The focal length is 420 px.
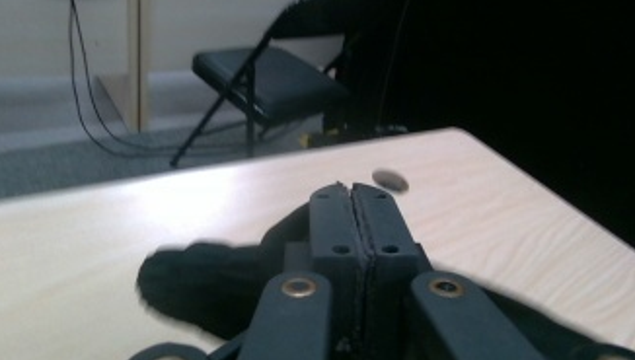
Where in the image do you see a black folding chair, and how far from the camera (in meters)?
(269,80), 1.253 meters

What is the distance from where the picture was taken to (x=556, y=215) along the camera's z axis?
59.8cm

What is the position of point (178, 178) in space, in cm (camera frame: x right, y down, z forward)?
(-15.4, -0.2, 46.3)

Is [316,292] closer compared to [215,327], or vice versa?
[316,292]

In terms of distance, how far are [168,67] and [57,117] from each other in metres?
0.448

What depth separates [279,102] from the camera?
1.182 m

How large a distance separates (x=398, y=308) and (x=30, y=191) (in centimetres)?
144.2

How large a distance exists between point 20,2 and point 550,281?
1401 millimetres

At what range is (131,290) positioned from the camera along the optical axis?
33.5 centimetres

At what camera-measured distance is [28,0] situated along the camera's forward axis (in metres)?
1.151

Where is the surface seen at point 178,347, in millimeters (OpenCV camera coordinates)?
(-20, 24, 59)

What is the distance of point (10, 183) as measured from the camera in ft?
4.043

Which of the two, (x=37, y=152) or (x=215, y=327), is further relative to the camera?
(x=37, y=152)

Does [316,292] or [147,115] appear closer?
[316,292]

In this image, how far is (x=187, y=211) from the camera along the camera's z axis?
423mm

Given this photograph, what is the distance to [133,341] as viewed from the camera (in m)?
0.302

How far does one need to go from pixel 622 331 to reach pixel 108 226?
0.525 m

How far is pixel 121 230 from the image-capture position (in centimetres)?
38.3
